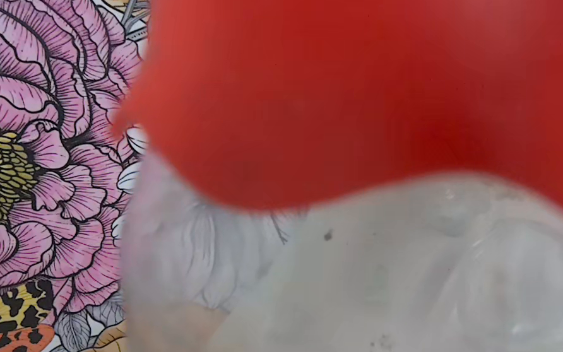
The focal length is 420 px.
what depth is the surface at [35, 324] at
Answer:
48.5 centimetres
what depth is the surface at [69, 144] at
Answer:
46.0 centimetres
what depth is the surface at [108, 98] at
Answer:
46.5 centimetres
